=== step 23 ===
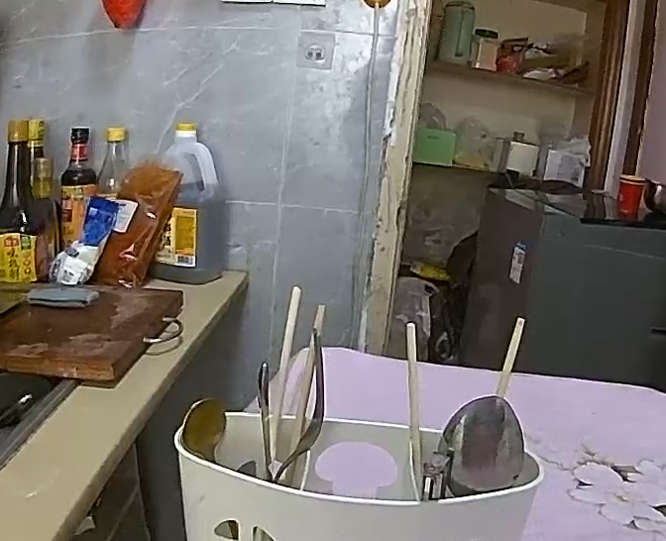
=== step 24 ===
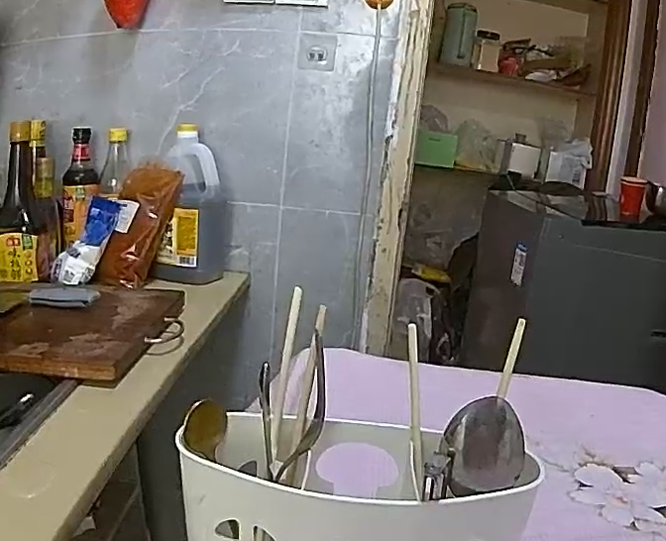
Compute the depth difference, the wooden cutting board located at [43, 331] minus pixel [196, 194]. About -281 mm.
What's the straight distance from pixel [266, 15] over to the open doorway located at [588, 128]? About 1666 mm.
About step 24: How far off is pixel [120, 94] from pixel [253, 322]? About 472 mm.
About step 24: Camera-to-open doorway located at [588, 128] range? About 2202 mm.
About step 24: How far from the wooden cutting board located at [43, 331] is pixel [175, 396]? About 483 mm.
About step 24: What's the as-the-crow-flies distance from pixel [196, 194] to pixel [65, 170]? About 273 mm.
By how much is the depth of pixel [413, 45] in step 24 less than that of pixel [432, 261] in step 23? 1211 mm.
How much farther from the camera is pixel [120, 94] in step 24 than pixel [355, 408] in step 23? 394 mm.
